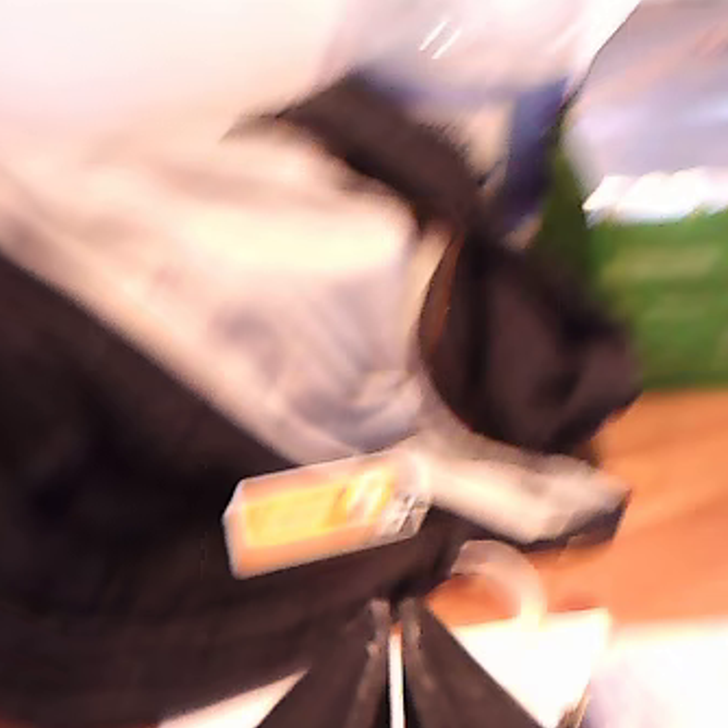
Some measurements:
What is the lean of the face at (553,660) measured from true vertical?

About 89 degrees.

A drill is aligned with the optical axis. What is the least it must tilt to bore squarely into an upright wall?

About 29 degrees.

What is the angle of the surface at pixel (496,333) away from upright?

About 54 degrees.

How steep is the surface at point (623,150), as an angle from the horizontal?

About 50 degrees.

